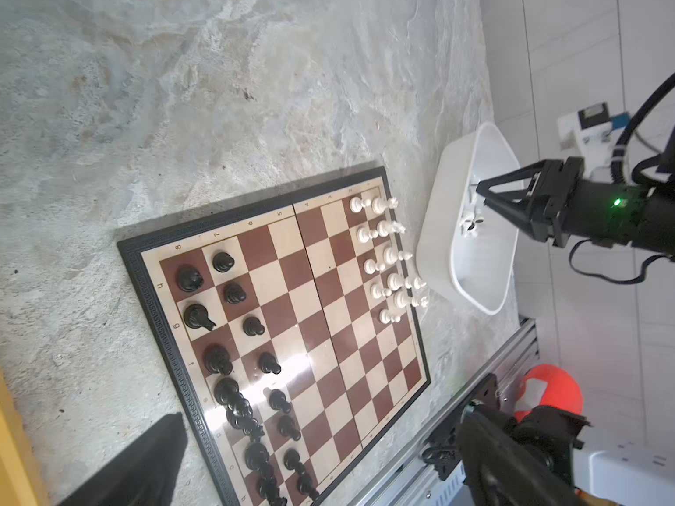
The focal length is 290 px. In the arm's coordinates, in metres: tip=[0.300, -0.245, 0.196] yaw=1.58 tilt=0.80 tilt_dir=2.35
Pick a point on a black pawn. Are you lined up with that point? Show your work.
Black pawn: at (224, 262)
Going straight down, the gripper lands at: (189, 341)
Gap right in the picture ≈ 0.024 m
Gap up in the picture ≈ 0.058 m
Picture right, in the arm's axes = (cos(yaw), sin(yaw)) = (cos(1.58), sin(1.58)) = (-0.009, 1.000)
Picture up, in the arm's axes = (-sin(yaw), cos(yaw)) = (-1.000, -0.009)
Move = gap right × picture right + gap up × picture up = 0.024 × (-0.009, 1.000) + 0.058 × (-1.000, -0.009) = (-0.058, 0.023) m
New position = tip + move = (0.300, -0.245) + (-0.058, 0.023) = (0.242, -0.222) m
Distance to move = √((-0.058)² + 0.023²) = 0.062 m
Lined up (within 0.02 m)? 0.062 ≥ 0.02, so no
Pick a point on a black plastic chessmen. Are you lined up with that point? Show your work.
Black plastic chessmen: at (189, 278)
Going straight down, the gripper lands at: (189, 341)
Gap right in the picture ≈ -0.003 m
Gap up in the picture ≈ 0.046 m
Picture right, in the arm's axes = (cos(yaw), sin(yaw)) = (cos(1.58), sin(1.58)) = (-0.009, 1.000)
Picture up, in the arm's axes = (-sin(yaw), cos(yaw)) = (-1.000, -0.009)
Move = gap right × picture right + gap up × picture up = -0.003 × (-0.009, 1.000) + 0.046 × (-1.000, -0.009) = (-0.046, -0.003) m
New position = tip + move = (0.300, -0.245) + (-0.046, -0.003) = (0.254, -0.248) m
Distance to move = √((-0.046)² + (-0.003)²) = 0.046 m
Lined up (within 0.02 m)? 0.046 ≥ 0.02, so no
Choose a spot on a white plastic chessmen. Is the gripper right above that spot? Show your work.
White plastic chessmen: at (355, 203)
Going straight down, the gripper lands at: (189, 341)
Gap right in the picture ≈ 0.166 m
Gap up in the picture ≈ 0.122 m
Picture right, in the arm's axes = (cos(yaw), sin(yaw)) = (cos(1.58), sin(1.58)) = (-0.009, 1.000)
Picture up, in the arm's axes = (-sin(yaw), cos(yaw)) = (-1.000, -0.009)
Move = gap right × picture right + gap up × picture up = 0.166 × (-0.009, 1.000) + 0.122 × (-1.000, -0.009) = (-0.123, 0.165) m
New position = tip + move = (0.300, -0.245) + (-0.123, 0.165) = (0.177, -0.080) m
Distance to move = √((-0.123)² + 0.165²) = 0.206 m
Lined up (within 0.02 m)? 0.206 ≥ 0.02, so no
